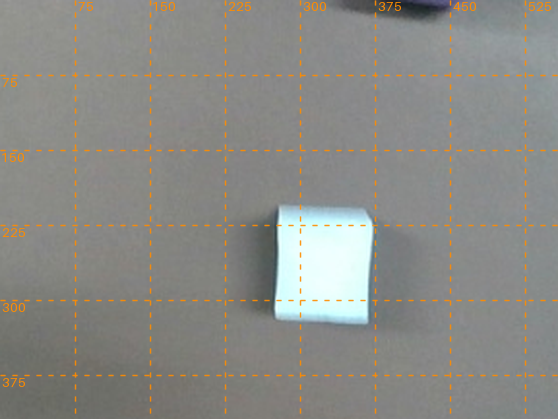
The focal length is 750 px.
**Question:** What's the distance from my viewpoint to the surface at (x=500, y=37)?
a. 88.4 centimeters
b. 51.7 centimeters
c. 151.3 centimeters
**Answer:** b.

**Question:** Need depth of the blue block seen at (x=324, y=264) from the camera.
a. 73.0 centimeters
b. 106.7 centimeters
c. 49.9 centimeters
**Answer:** c.

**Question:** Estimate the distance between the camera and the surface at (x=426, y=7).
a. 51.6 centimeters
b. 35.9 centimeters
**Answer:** a.

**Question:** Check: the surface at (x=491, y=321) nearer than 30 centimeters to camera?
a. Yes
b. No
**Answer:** b.

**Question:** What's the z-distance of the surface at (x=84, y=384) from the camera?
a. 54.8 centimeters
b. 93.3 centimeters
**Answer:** a.

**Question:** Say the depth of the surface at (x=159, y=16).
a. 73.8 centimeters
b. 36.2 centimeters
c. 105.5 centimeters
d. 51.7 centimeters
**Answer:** d.

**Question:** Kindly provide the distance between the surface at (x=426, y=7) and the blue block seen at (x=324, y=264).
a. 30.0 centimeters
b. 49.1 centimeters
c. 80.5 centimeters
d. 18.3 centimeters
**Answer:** d.

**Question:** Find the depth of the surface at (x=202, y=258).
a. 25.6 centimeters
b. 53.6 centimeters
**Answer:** b.

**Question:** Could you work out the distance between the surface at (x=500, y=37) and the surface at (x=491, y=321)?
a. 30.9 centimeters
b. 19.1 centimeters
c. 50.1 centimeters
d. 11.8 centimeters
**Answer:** b.

